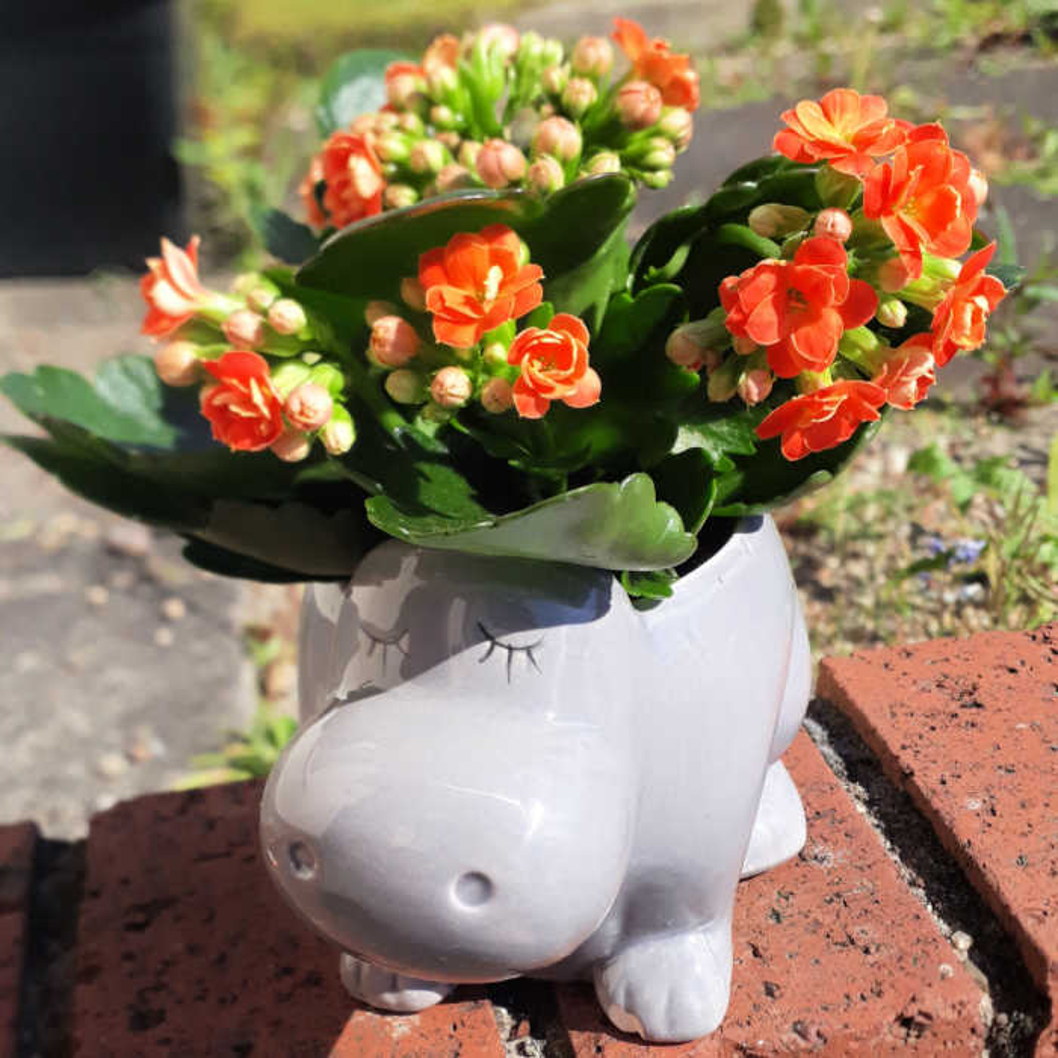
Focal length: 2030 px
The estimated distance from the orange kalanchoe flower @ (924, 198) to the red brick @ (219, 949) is 19.6 cm.
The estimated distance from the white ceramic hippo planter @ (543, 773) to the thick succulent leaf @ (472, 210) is 8.3 cm.
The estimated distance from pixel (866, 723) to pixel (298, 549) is 13.4 cm.
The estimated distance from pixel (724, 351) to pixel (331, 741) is 8.4 cm.
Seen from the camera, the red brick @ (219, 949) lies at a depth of 38.7 cm.
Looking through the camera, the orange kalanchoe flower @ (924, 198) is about 29.5 cm away.
